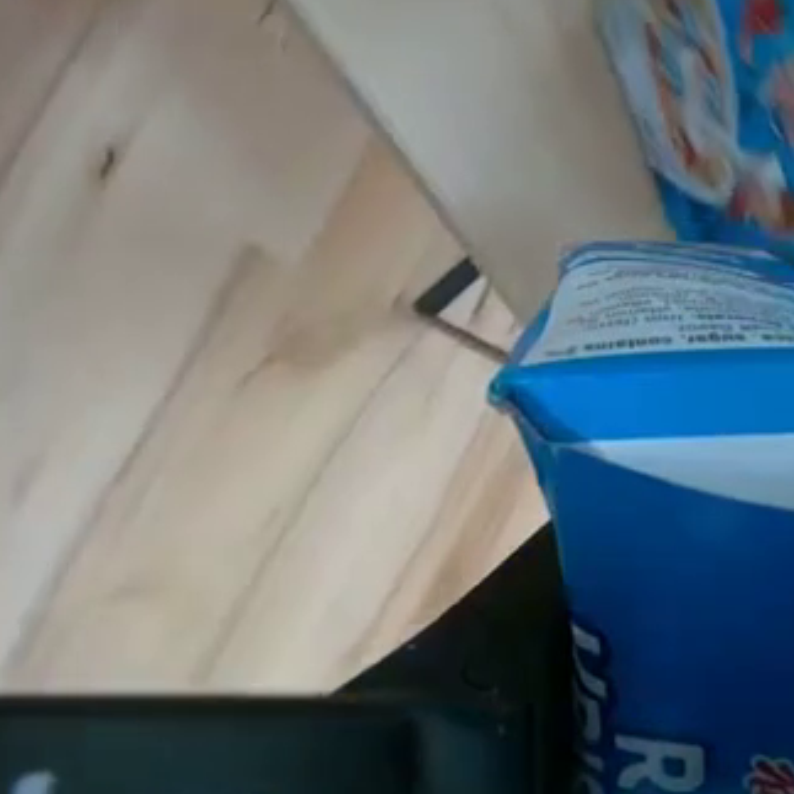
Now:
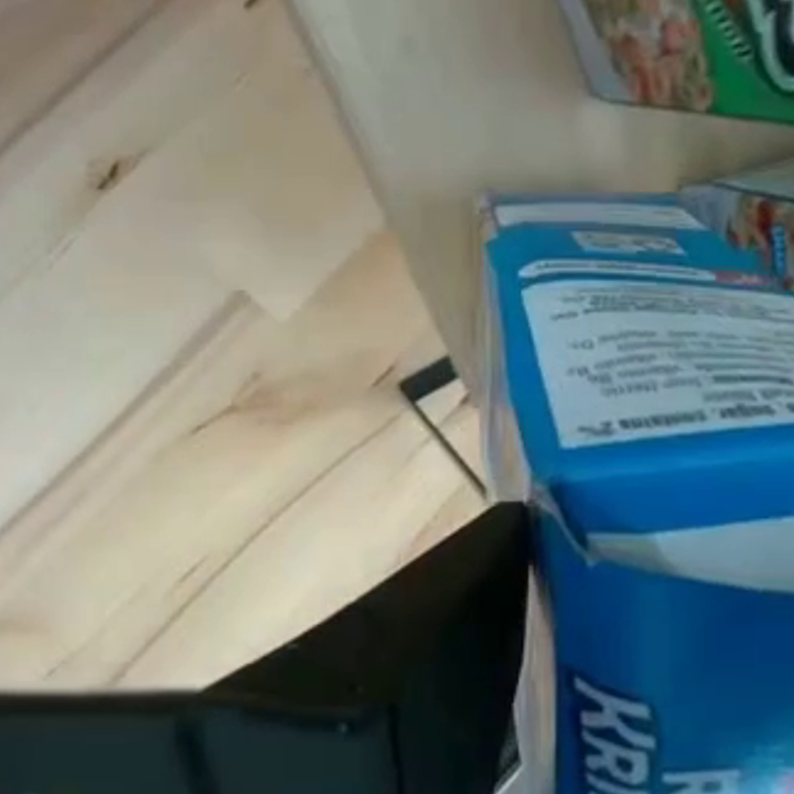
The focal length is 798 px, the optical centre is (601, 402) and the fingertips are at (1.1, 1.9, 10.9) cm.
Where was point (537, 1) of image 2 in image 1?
out of view
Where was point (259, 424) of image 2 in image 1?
[298, 367]
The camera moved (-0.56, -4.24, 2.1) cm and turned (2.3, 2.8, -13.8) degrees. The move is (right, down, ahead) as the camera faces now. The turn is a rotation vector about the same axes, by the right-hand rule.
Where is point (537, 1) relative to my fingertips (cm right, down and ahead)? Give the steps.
Same point in image 1: out of view, so can't triangulate
Estimated depth ≈ 16.5 cm
Right of the camera = (x − centre x) × depth ÷ focal length = (537 − 601) × 16.5 ÷ 798 = -1.3 cm
Down from the camera = (y − centre y) × depth ÷ focal length = (1 − 402) × 16.5 ÷ 798 = -8.3 cm
Offset = (right, down, depth) − fingertips = (-1.3, -8.3, 16.5) − (1.1, 1.9, 10.9) = (-2.4, -10.2, 5.6) cm
Between the fingers? no
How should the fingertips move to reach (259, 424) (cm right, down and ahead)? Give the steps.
Same point in image 1: (298, 367)
Lens distortion: small
With the camera's turn undone = (298, 367) rotated by (-2.3, -2.8, 13.8) degrees = (267, 321)
Parallax in y = 321 − 424 = -103 px
Pixels from centre = 321 − 402 = -81 px
Depth = (focal length × move down − pixels from centre × move ahead) ÷ parallax = (798 × (-4.24) − (-81) × 2.1) ÷ (-103) = (-3383.52 − (-170.1)) ÷ (-103) = -3213.42 ÷ (-103) = 31.2 cm
Right of the camera = (x − centre x) × depth ÷ focal length = (259 − 601) × 31.2 ÷ 798 = -13.4 cm
Down from the camera = (y − centre y) × depth ÷ focal length = (424 − 402) × 31.2 ÷ 798 = 0.9 cm
Offset = (right, down, depth) − fingertips = (-13.4, 0.9, 31.2) − (1.1, 1.9, 10.9) = (-14.5, -1.0, 20.3) cm
Between the fingers? no
